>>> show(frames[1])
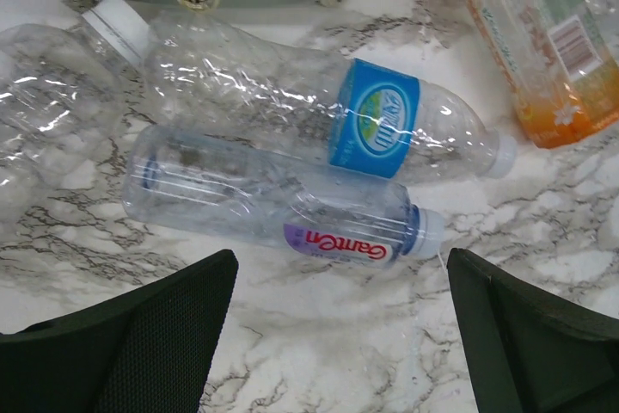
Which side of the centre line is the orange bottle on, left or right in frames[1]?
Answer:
Right.
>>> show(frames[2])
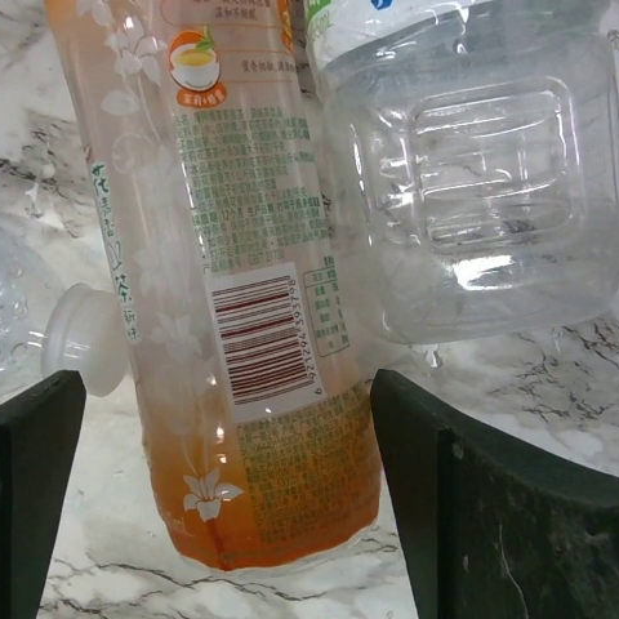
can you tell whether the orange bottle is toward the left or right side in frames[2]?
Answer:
Left.
